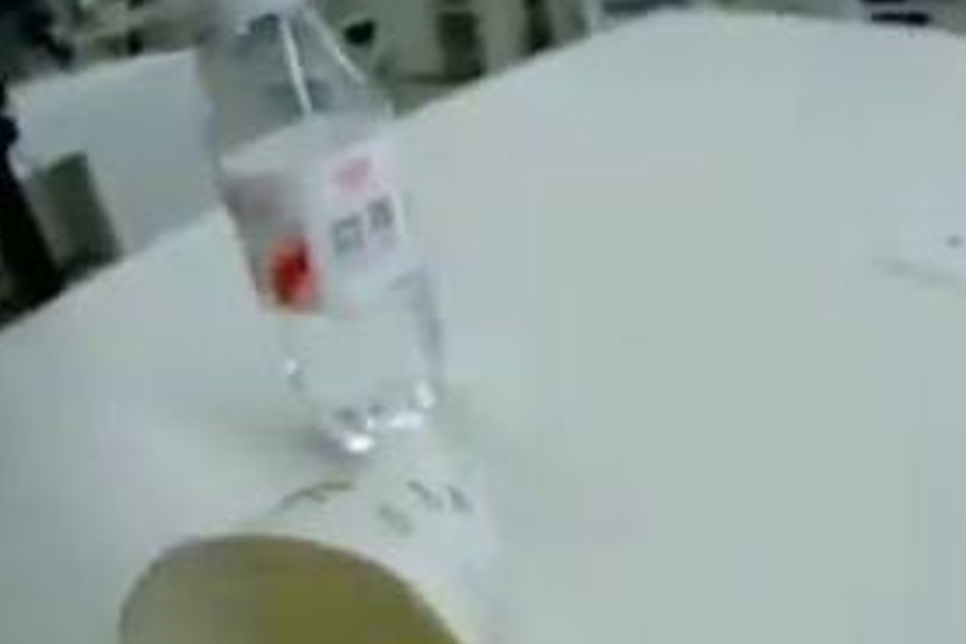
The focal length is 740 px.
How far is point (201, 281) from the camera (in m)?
0.436
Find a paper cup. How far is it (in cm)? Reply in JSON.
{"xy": [365, 572], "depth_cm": 11.0}
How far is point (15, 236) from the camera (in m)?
0.606
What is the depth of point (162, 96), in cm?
171.0
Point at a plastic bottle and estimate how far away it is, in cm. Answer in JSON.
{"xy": [295, 117], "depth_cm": 20.7}
